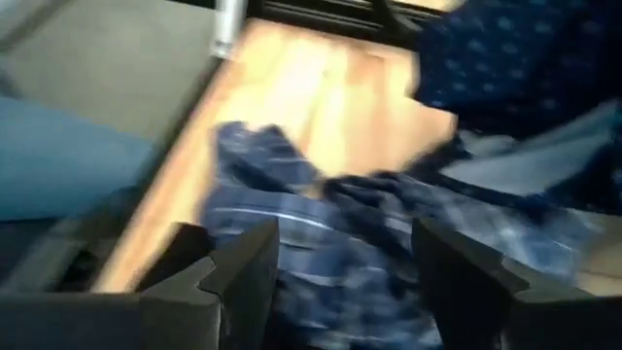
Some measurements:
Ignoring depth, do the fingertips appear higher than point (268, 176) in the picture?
No.
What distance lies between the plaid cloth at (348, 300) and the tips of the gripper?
About 8.7 centimeters from the plaid cloth at (348, 300).
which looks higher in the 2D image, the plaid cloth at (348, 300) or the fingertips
In the 2D image, the fingertips appear higher than the plaid cloth at (348, 300).
